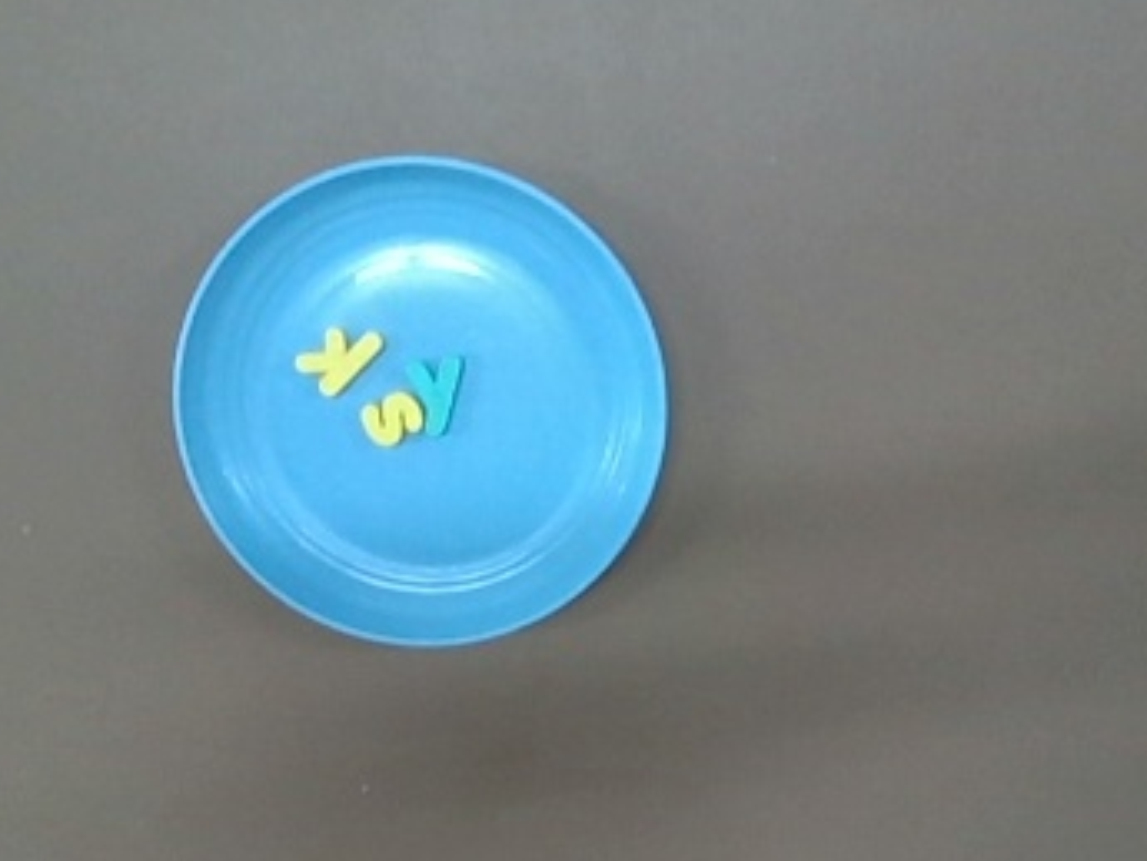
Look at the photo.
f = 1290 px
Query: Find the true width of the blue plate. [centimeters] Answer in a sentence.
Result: Width-wise, the blue plate comes in at 19.7 cm.
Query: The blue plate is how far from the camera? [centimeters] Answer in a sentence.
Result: The depth of the blue plate is 54.5 cm.
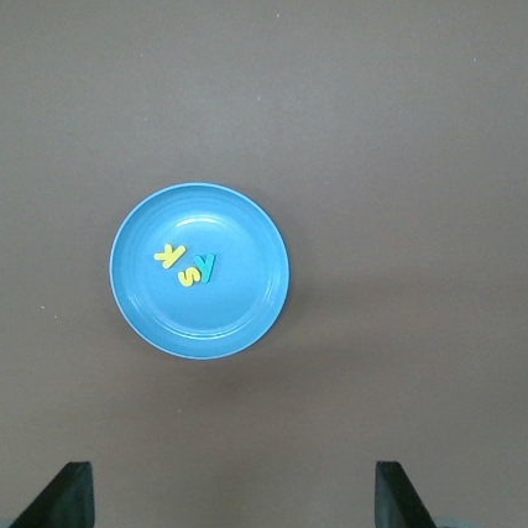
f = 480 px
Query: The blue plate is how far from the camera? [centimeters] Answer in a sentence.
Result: The depth of the blue plate is 55.6 cm.
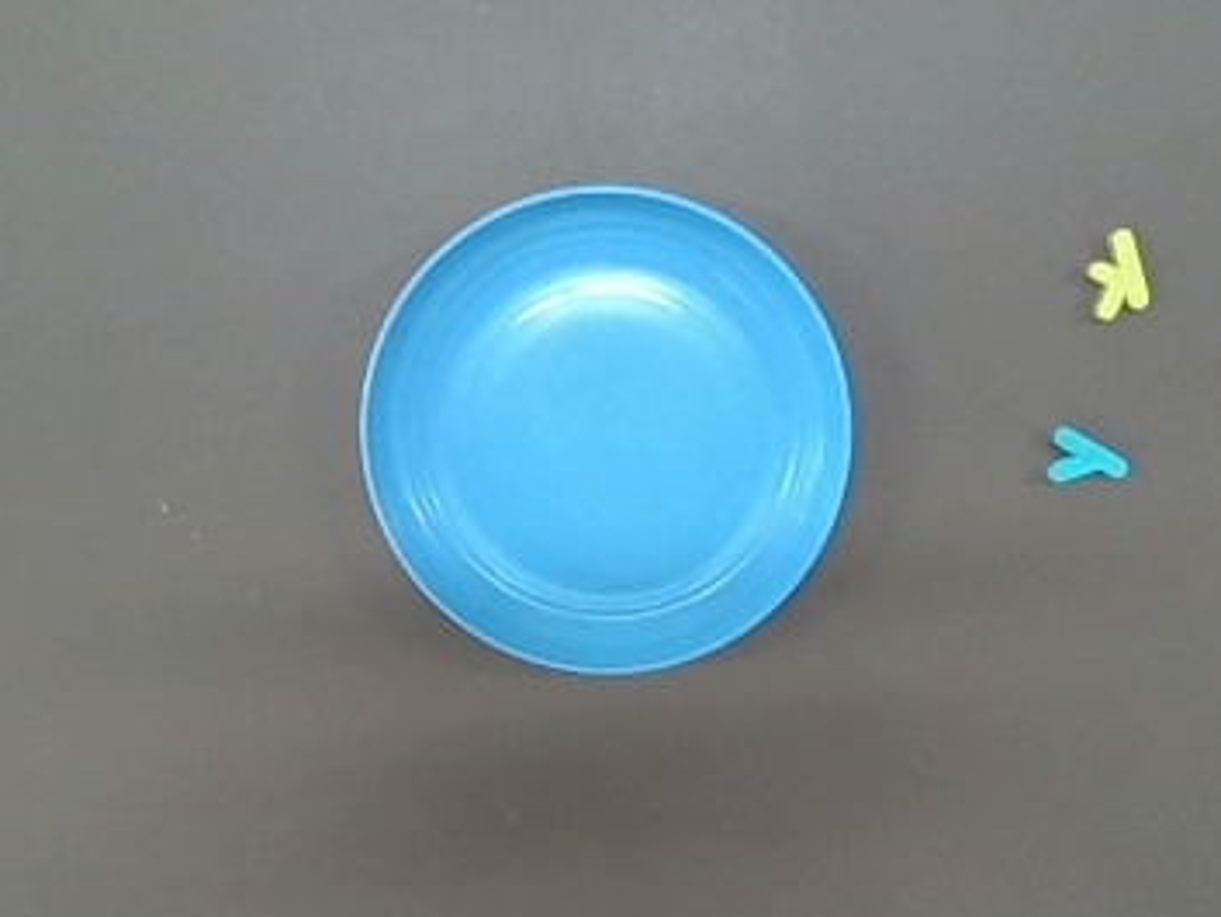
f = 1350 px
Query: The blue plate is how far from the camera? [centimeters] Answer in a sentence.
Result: The depth of the blue plate is 55.9 cm.
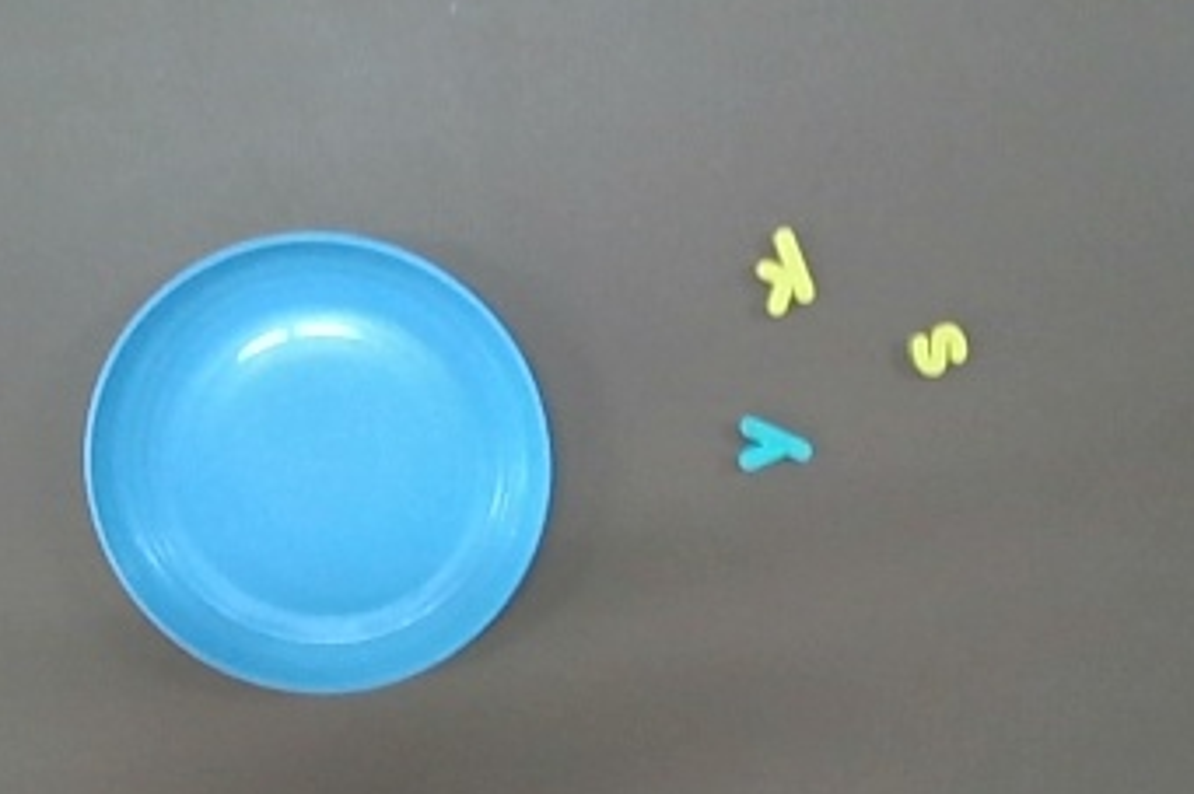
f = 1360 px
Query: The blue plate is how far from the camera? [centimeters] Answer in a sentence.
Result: The depth of the blue plate is 59.7 cm.
